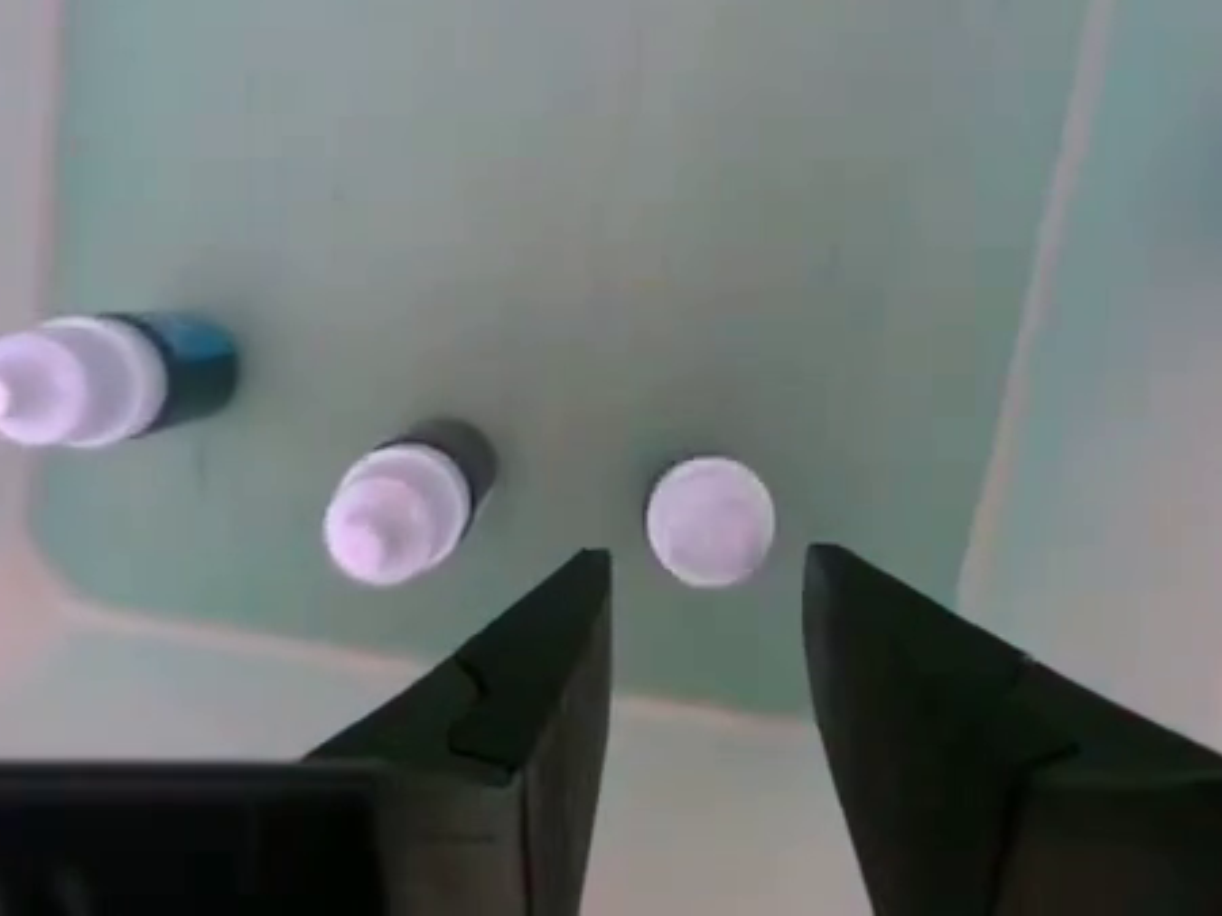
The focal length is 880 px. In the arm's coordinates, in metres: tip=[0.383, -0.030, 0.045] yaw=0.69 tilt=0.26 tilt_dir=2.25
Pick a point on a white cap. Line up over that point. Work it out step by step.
White cap: pixel (711, 508)
Where the gripper would land: (712, 571)
Gap right in the image ≈ 0.000 m
Gap up in the image ≈ 0.008 m
Image right, in the arm's axes = (cos(yaw), sin(yaw)) = (cos(0.69), sin(0.69)) = (0.771, 0.637)
Image up, in the arm's axes = (-sin(yaw), cos(yaw)) = (-0.637, 0.771)
Move = gap right × image right + gap up × image up = 0.000 × (0.771, 0.637) + 0.008 × (-0.637, 0.771) = (-0.005, 0.006) m
Goal = tip + move = (0.383, -0.030) + (-0.005, 0.006) = (0.378, -0.024) m
Length of the move = √((-0.005)² + 0.006²) = 0.008 m
Lined up before the move (within 0.02 m)? 0.008 < 0.02, so yes
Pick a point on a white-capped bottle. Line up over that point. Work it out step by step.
White-capped bottle: pixel (82, 383)
Where the gripper would land: (712, 571)
Gap right in the image ≈ -0.081 m
Gap up in the image ≈ 0.026 m
Image right, in the arm's axes = (cos(yaw), sin(yaw)) = (cos(0.69), sin(0.69)) = (0.771, 0.637)
Image up, in the arm's axes = (-sin(yaw), cos(yaw)) = (-0.637, 0.771)
Move = gap right × image right + gap up × image up = -0.081 × (0.771, 0.637) + 0.026 × (-0.637, 0.771) = (-0.079, -0.032) m
Goal = tip + move = (0.383, -0.030) + (-0.079, -0.032) = (0.304, -0.062) m
Length of the move = √((-0.079)² + (-0.032)²) = 0.085 m
Lined up before the move (within 0.02 m)? 0.085 ≥ 0.02, so no
